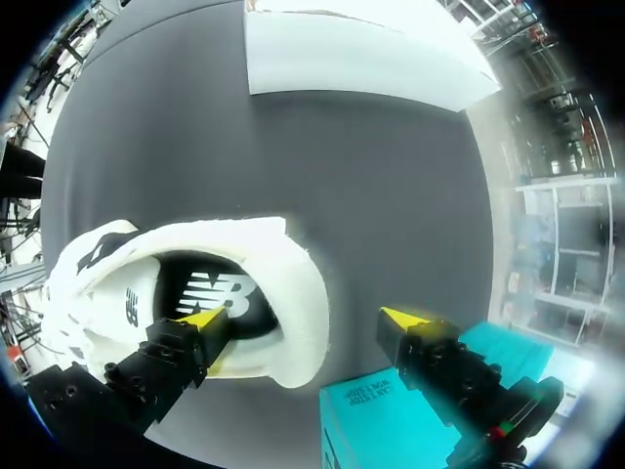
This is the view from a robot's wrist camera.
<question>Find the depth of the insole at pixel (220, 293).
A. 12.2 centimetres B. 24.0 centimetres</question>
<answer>A.</answer>
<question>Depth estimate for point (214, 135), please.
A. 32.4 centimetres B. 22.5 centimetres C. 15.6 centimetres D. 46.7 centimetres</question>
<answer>C.</answer>
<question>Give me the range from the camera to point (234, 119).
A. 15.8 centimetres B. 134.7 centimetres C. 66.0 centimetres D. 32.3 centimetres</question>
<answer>A.</answer>
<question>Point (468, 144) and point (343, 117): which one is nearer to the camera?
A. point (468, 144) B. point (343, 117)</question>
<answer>B.</answer>
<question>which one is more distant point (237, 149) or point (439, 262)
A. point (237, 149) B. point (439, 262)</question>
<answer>B.</answer>
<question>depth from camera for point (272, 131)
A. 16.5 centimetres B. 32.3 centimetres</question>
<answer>A.</answer>
